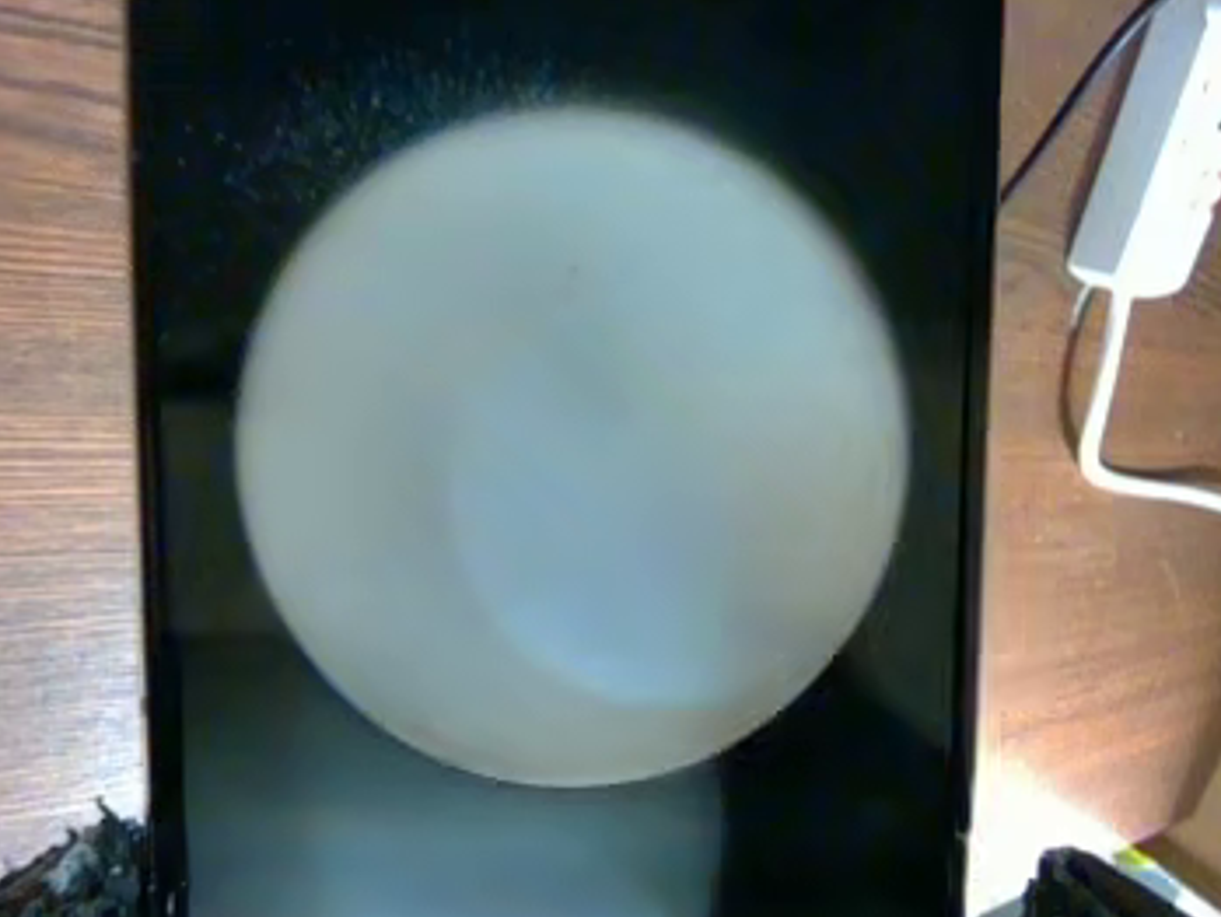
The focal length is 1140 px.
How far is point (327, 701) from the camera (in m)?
0.096
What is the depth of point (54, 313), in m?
0.254
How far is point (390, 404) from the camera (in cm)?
9.3
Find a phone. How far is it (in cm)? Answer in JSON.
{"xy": [565, 117], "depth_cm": 9.1}
